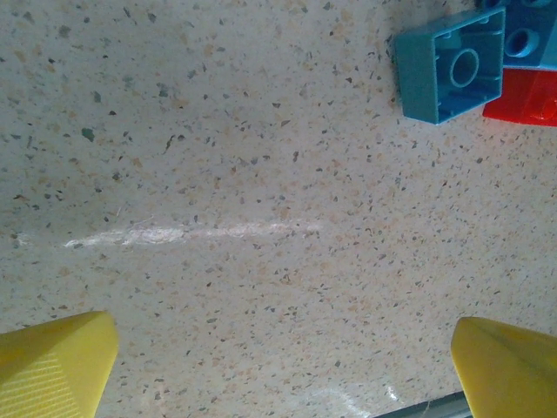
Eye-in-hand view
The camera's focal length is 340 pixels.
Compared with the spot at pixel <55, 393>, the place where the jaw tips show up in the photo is higher.
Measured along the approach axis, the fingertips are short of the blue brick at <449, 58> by 6 centimetres.
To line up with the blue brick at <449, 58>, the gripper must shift right.
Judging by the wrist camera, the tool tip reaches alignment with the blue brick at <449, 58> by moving up.
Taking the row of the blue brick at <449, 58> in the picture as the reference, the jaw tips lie below it.
